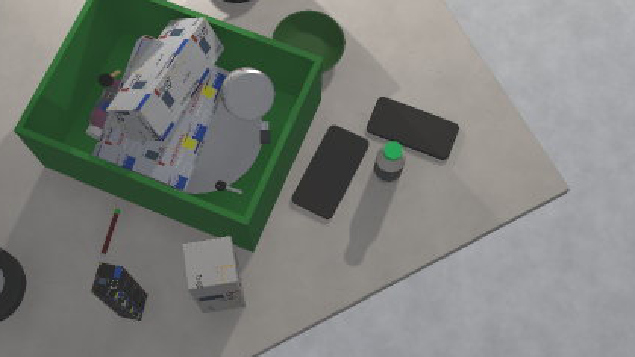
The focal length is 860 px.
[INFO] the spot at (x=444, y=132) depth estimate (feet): 4.9
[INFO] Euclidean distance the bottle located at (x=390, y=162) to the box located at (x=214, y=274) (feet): 1.2
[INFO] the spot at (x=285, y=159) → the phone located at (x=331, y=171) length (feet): 0.4
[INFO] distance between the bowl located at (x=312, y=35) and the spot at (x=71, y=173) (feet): 1.6
